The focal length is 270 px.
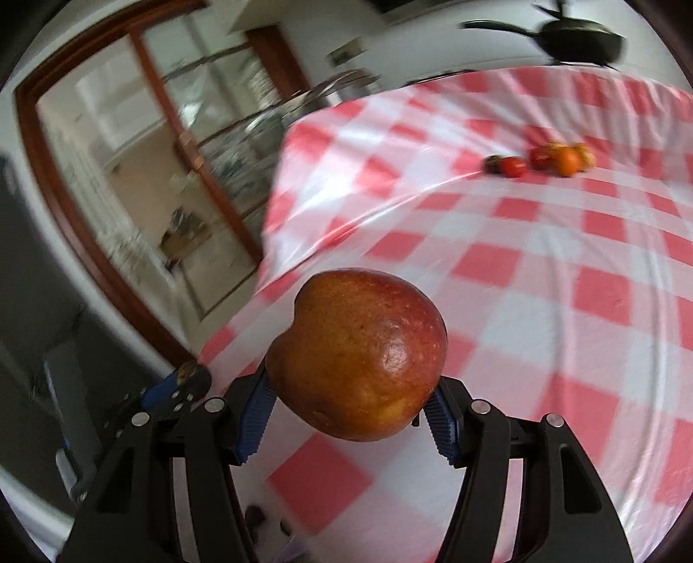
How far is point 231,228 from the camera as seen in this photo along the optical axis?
1379mm

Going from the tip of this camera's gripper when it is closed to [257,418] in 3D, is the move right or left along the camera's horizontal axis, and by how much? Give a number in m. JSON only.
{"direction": "left", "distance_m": 0.032}

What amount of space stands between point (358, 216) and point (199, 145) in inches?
51.96

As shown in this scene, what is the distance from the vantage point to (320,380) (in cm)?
7.6

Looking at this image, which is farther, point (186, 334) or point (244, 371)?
point (186, 334)

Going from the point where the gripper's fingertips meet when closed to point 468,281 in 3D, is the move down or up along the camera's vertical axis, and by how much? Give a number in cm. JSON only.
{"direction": "up", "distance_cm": 4.2}

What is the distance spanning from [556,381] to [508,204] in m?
0.24

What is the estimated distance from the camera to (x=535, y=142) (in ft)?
1.07

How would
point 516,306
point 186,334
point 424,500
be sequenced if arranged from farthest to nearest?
1. point 186,334
2. point 516,306
3. point 424,500

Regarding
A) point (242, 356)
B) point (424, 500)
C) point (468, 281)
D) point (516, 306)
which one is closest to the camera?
point (424, 500)

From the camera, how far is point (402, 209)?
37.2 centimetres

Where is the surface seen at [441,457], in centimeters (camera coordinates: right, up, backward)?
(5.3, -9.6, -12.2)

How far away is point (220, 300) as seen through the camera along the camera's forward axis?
2075mm

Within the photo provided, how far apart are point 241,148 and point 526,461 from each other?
1654 millimetres

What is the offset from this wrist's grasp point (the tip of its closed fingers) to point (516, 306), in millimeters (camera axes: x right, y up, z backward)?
(127, 22, -46)

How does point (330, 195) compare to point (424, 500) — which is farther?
point (330, 195)

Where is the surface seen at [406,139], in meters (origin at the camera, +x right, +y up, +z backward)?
(0.088, 0.223, -0.354)

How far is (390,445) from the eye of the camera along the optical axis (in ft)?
0.46

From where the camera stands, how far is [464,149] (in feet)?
1.22

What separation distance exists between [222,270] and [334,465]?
2.76m

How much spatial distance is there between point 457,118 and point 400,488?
1.794ft

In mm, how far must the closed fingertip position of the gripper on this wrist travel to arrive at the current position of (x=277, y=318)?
177

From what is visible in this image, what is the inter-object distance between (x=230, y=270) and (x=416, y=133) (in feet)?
8.06

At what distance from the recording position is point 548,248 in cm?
19.9

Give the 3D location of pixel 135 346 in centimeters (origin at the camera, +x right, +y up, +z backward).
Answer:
(-111.7, -31.1, -105.5)

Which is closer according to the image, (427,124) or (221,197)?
(427,124)

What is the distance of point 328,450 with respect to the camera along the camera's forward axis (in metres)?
0.15
